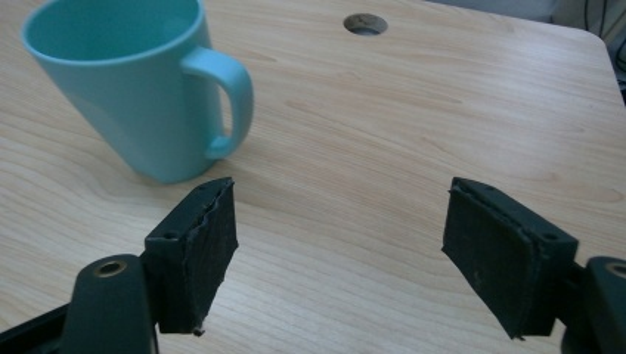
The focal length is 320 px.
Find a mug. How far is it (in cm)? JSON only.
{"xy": [123, 62], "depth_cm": 13.9}
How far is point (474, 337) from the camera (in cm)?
16.8
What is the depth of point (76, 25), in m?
0.180
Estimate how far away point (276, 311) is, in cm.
17.4
